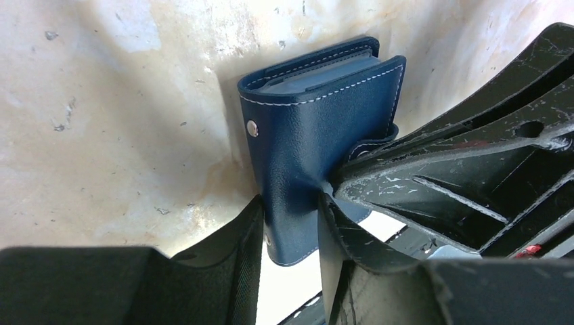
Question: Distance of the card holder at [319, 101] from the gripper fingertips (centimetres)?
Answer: Approx. 6.2 centimeters

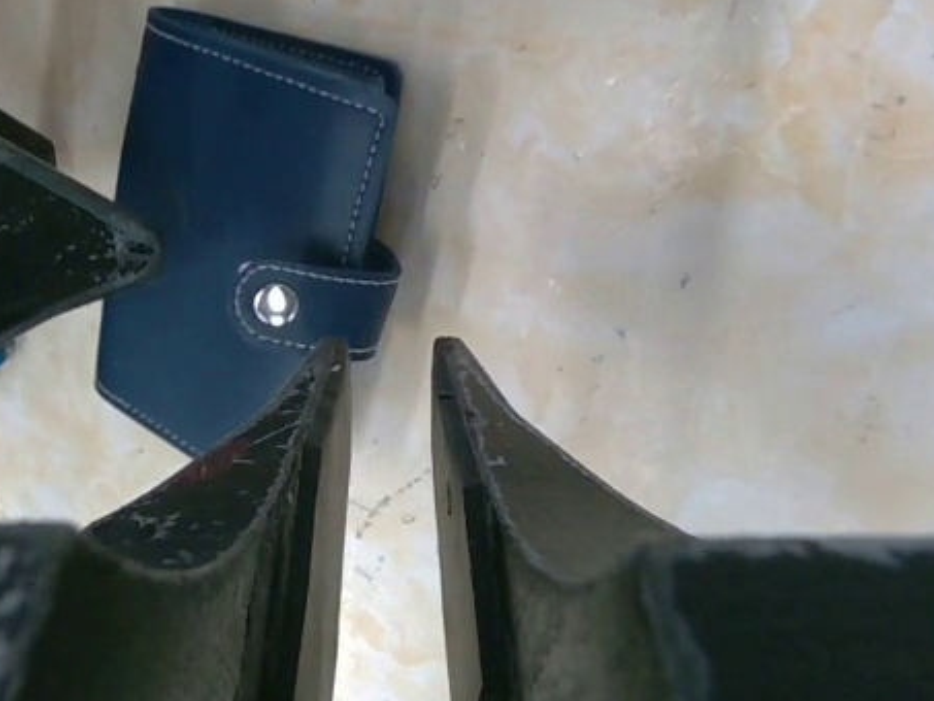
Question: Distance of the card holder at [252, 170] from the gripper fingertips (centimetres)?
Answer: Approx. 7.7 centimeters

